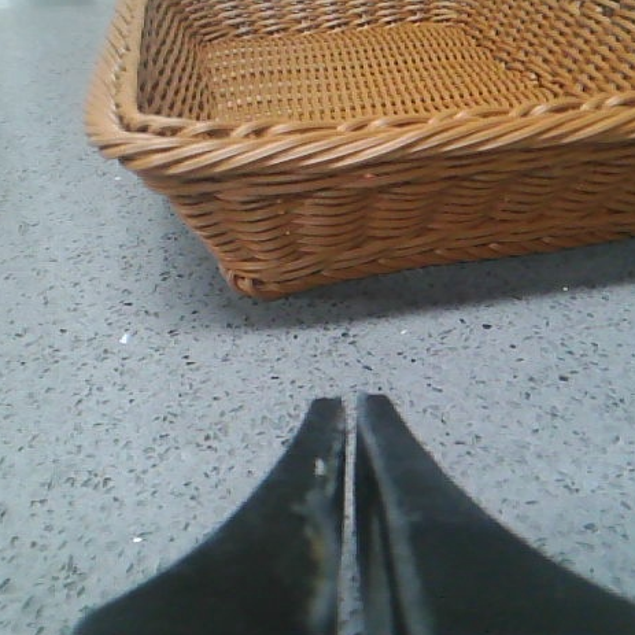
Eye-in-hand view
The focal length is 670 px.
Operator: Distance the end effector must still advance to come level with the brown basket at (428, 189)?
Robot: 8.9 centimeters forward.
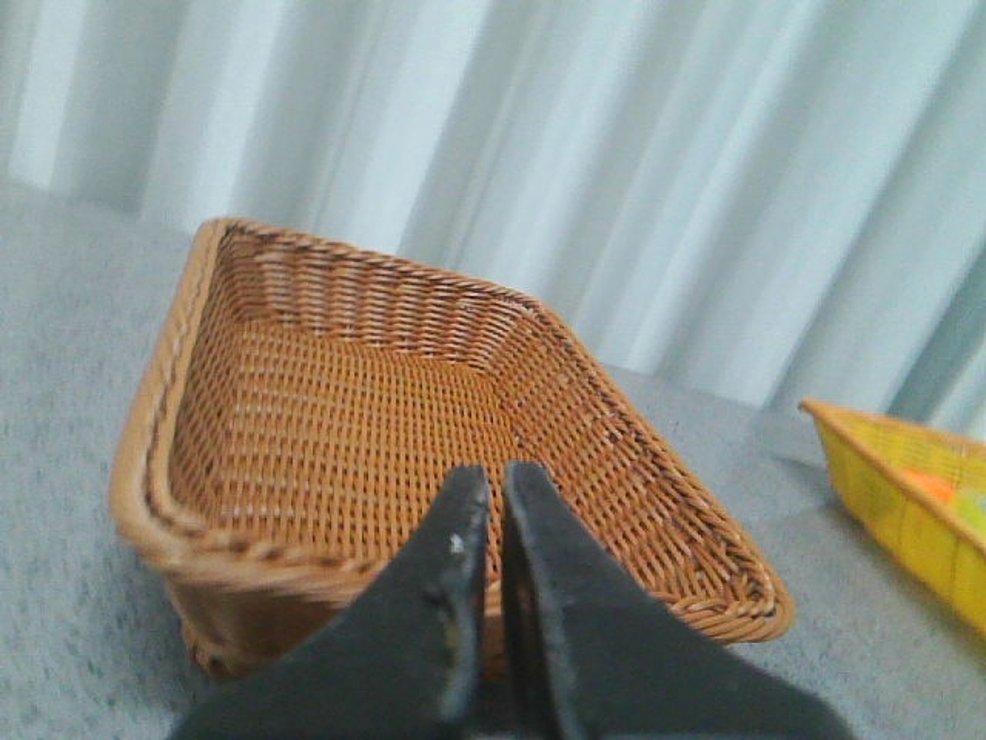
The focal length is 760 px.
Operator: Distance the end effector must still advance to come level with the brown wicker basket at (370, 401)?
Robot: 29.1 centimeters forward.
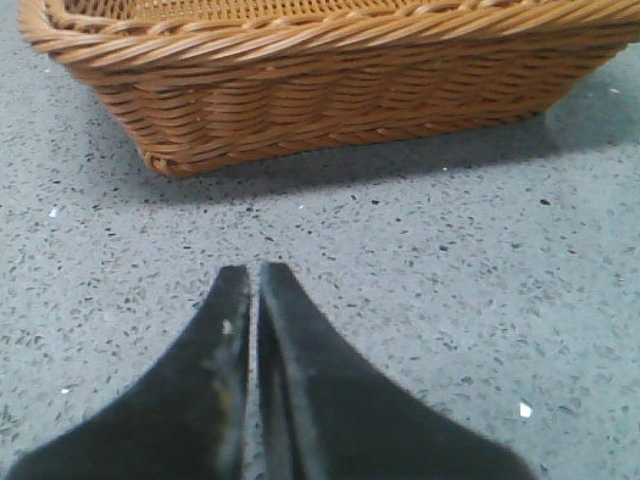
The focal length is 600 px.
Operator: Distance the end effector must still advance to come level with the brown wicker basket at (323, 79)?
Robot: 8.9 centimeters forward.
